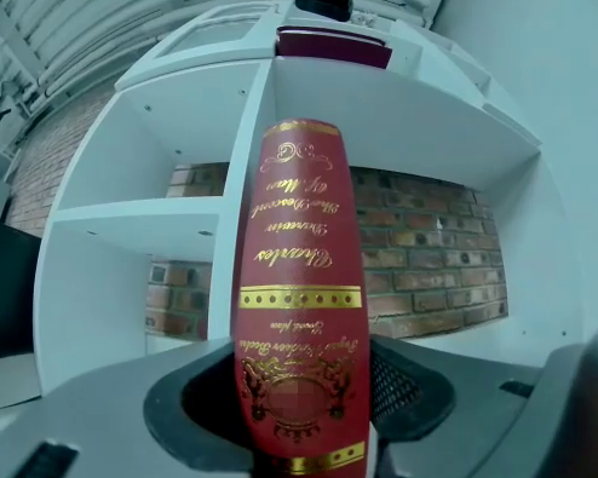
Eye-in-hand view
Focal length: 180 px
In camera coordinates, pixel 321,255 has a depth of 8.4 centimetres.
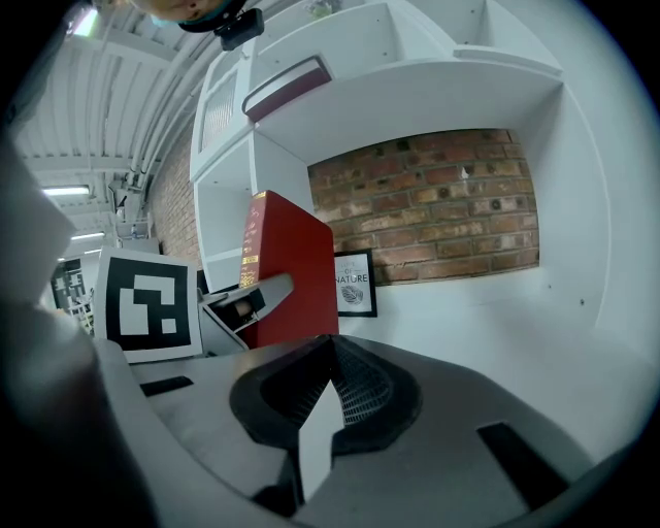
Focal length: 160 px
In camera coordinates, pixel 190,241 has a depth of 105.8 centimetres.
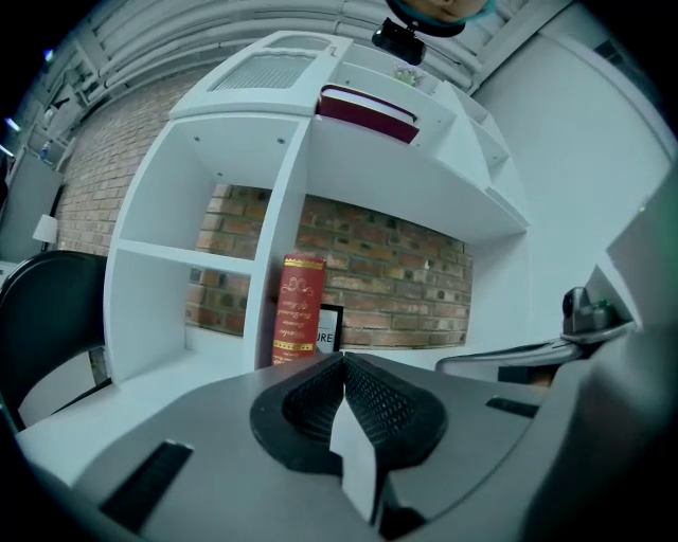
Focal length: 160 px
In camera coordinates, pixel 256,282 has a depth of 16.4 centimetres.
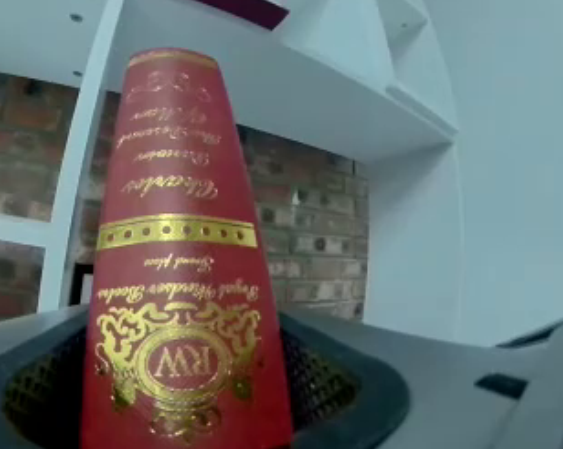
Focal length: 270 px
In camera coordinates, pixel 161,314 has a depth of 7.3 centimetres.
